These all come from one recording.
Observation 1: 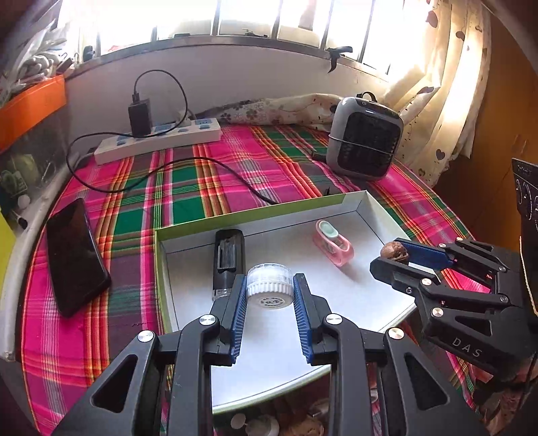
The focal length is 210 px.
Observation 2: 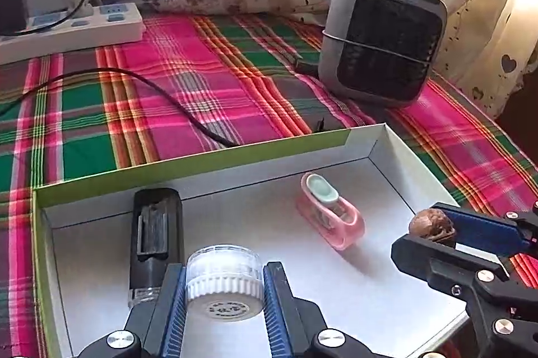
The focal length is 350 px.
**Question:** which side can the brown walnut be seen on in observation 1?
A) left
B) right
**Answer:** B

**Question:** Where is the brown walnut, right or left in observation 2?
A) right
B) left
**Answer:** A

